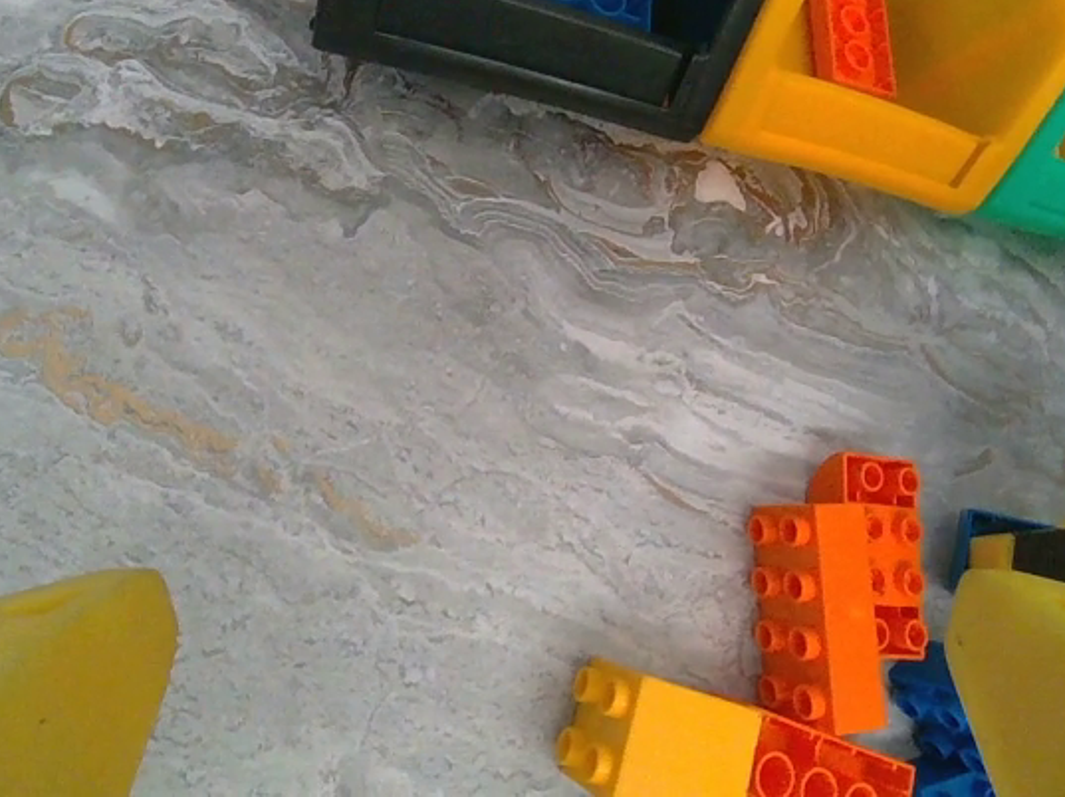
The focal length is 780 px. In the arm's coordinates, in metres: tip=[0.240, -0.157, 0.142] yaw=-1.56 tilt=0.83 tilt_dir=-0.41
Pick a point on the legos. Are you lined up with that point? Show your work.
Legos: at (818, 609)
Spot straight below the gripper: (365, 581)
Error right in the picture ≈ 0.126 m
Error up in the picture ≈ -0.009 m
Picture right, in the arm's axes = (cos(yaw), sin(yaw)) = (cos(-1.56), sin(-1.56)) = (0.011, -1.000)
Picture up, in the arm's axes = (-sin(yaw), cos(yaw)) = (1.000, 0.011)
Move = error right × picture right + error up × picture up = 0.126 × (0.011, -1.000) + (-0.009) × (1.000, 0.011) = (-0.008, -0.126) m
Goal = tip + move = (0.240, -0.157) + (-0.008, -0.126) = (0.232, -0.283) m
Distance to move = √((-0.008)² + (-0.126)²) = 0.126 m
Lined up (within 0.02 m)? 0.126 ≥ 0.02, so no
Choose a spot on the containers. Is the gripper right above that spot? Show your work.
Containers: at (837, 139)
Spot straight below the gripper: (365, 581)
Error right in the picture ≈ 0.140 m
Error up in the picture ≈ 0.139 m
Picture right, in the arm's axes = (cos(yaw), sin(yaw)) = (cos(-1.56), sin(-1.56)) = (0.011, -1.000)
Picture up, in the arm's axes = (-sin(yaw), cos(yaw)) = (1.000, 0.011)
Move = error right × picture right + error up × picture up = 0.140 × (0.011, -1.000) + 0.139 × (1.000, 0.011) = (0.141, -0.138) m
Goal = tip + move = (0.240, -0.157) + (0.141, -0.138) = (0.381, -0.295) m
Distance to move = √(0.141² + (-0.138)²) = 0.197 m
Lined up (within 0.02 m)? 0.197 ≥ 0.02, so no
